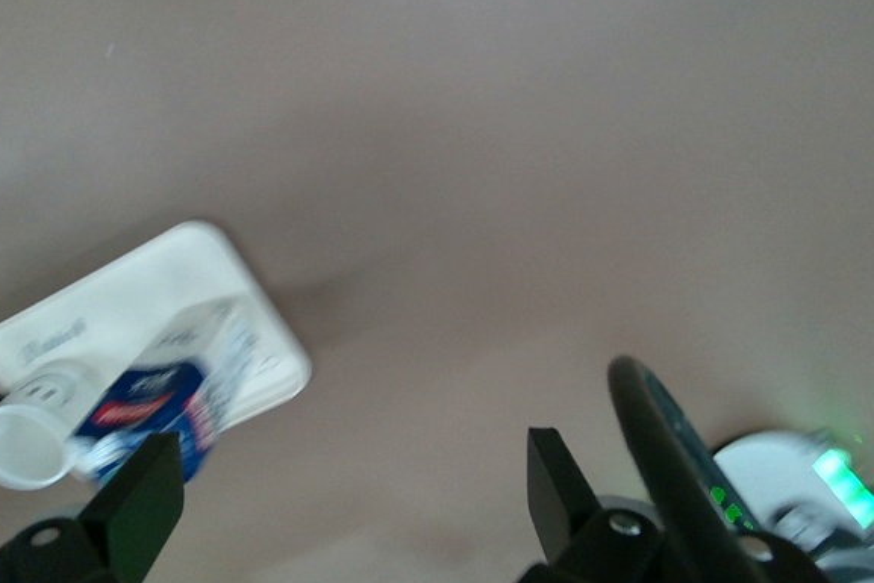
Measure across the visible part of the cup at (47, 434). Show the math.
True span ≈ 8.8 cm
Edge pixels: (10, 392), (73, 463)
Apparent span = √((73 − 10)² + (463 − 392)²) = 95 px
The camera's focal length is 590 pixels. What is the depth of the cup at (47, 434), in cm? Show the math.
Distance from the camera = focal length × true span / apparent span = 590 × 8.8 / 95 = 54.7 cm
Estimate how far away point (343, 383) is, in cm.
64.3
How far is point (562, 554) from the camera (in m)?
0.096
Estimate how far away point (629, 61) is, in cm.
52.3
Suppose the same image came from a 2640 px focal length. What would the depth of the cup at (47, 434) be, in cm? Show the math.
Distance from the camera = focal length × true span / apparent span = 2640 × 8.8 / 95 = 244.5 cm
